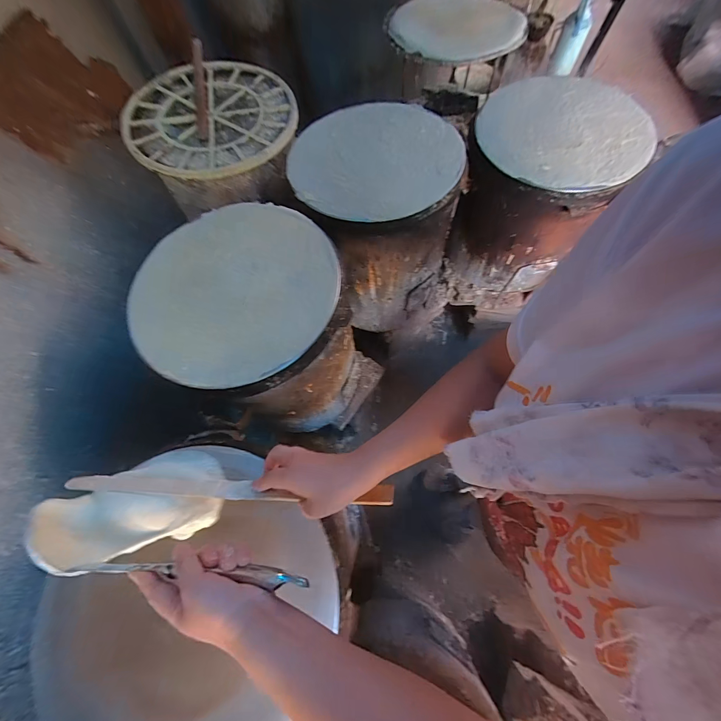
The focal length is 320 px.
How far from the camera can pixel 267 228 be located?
1.904 feet

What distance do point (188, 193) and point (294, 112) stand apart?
32.7 cm

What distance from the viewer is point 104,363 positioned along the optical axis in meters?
0.794

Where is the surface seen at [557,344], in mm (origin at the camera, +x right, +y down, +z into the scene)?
(148, -12, 239)

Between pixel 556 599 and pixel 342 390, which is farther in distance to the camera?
pixel 342 390

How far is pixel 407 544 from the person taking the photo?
3.689 feet

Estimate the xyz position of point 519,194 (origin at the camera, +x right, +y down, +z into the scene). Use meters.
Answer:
(0.353, -0.369, 0.706)

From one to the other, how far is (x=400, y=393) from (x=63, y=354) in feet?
3.349

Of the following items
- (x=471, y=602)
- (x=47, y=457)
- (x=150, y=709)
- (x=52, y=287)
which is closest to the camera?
(x=150, y=709)

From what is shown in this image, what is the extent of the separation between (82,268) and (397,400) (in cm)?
105.7

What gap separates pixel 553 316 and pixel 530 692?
2.916 ft

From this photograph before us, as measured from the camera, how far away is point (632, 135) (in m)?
0.714

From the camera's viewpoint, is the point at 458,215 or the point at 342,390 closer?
the point at 342,390

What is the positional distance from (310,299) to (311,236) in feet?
0.428

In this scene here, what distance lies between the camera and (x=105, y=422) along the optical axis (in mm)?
751

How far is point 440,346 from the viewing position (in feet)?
4.767

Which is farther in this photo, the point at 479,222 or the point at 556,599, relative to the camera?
the point at 479,222

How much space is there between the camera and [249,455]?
44.7cm

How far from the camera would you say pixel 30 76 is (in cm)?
69.9

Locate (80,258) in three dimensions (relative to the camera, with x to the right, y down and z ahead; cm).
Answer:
(-69.2, -25.1, 78.8)

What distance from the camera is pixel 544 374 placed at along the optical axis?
25.2 cm

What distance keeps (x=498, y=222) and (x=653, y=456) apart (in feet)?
2.507

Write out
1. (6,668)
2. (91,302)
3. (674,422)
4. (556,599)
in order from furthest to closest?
(91,302)
(6,668)
(556,599)
(674,422)
